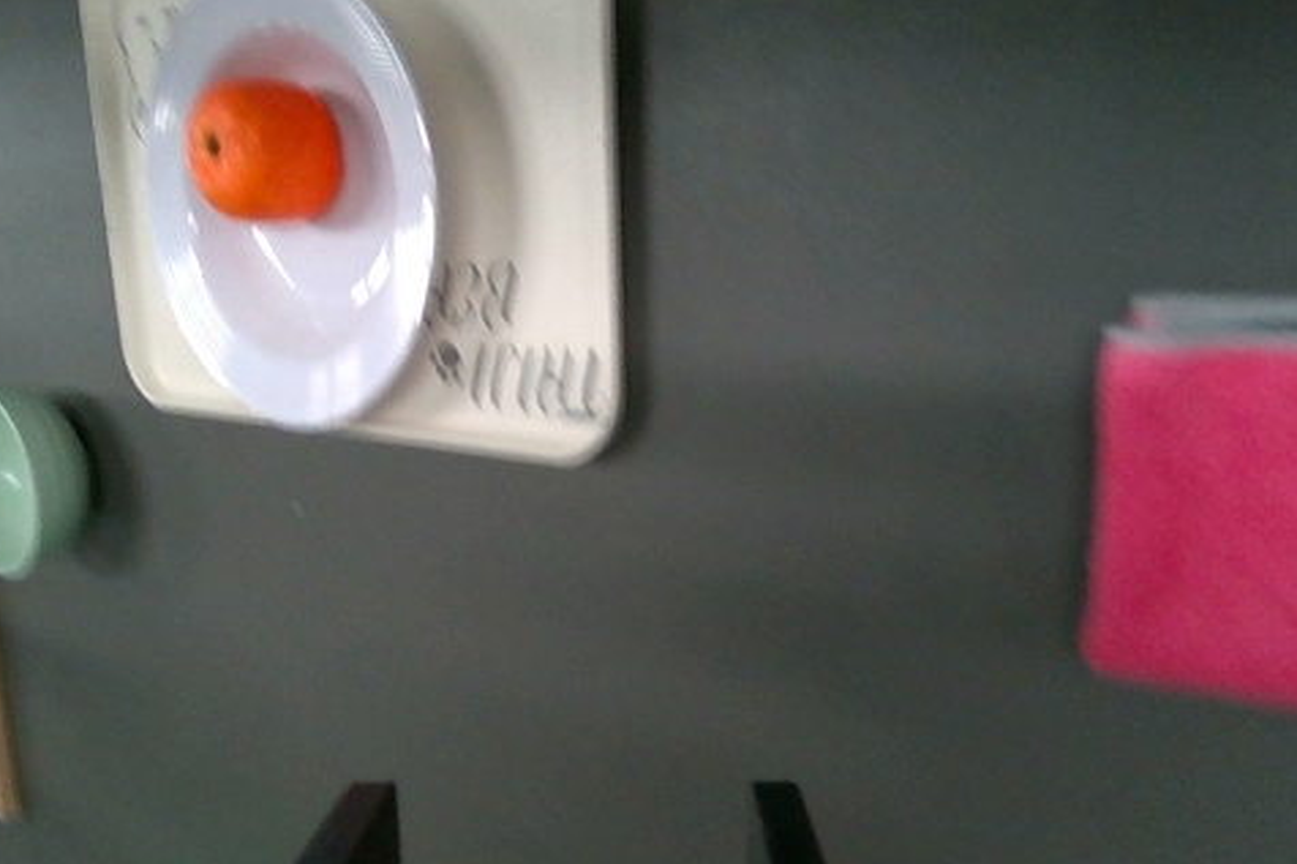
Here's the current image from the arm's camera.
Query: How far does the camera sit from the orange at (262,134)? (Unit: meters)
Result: It's roughly 0.482 meters from the lens.
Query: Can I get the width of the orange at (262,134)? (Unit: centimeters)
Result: I'd put it at 7.0 centimeters.
